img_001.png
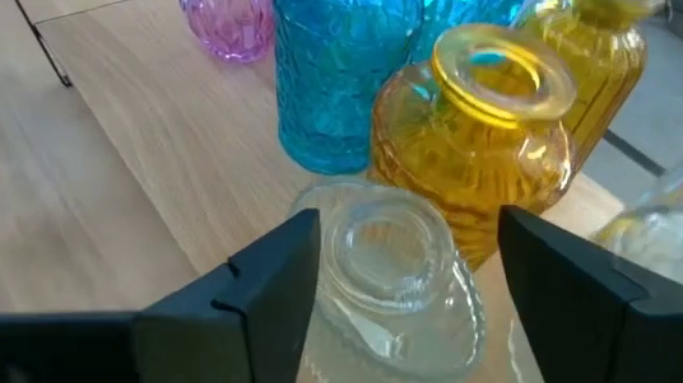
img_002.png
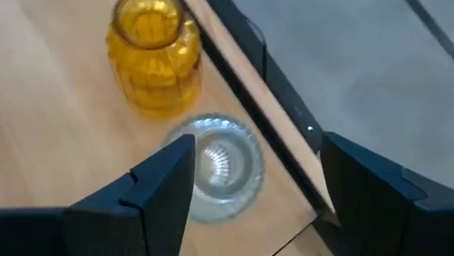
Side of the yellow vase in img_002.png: left.
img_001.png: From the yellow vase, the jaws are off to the left as seen in the photo.
